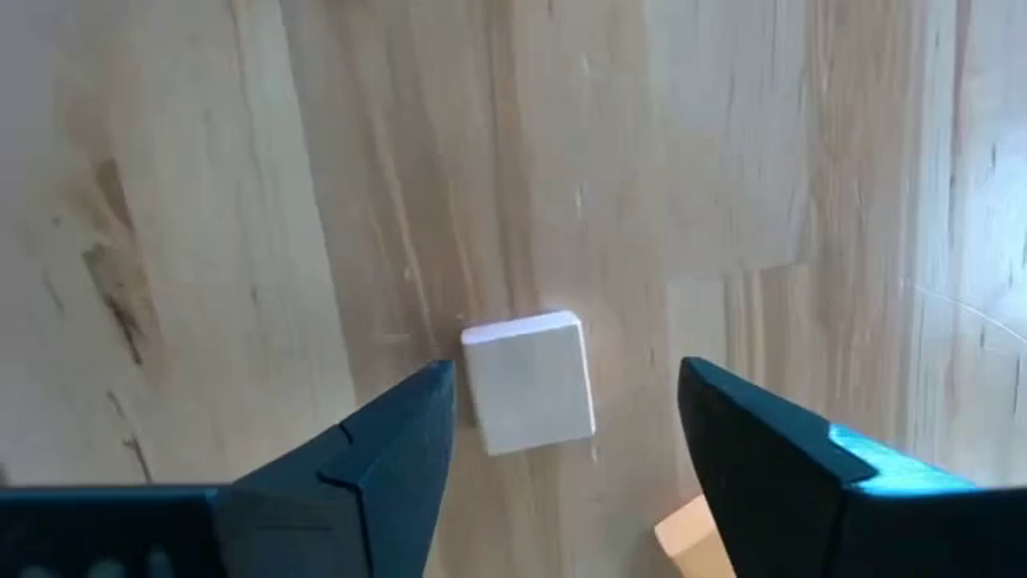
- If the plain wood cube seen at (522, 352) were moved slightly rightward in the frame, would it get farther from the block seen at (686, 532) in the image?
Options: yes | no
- no
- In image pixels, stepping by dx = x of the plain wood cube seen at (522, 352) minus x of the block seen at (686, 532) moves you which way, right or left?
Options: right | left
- left
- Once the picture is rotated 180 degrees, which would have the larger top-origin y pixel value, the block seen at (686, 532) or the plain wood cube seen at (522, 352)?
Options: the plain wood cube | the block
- the plain wood cube
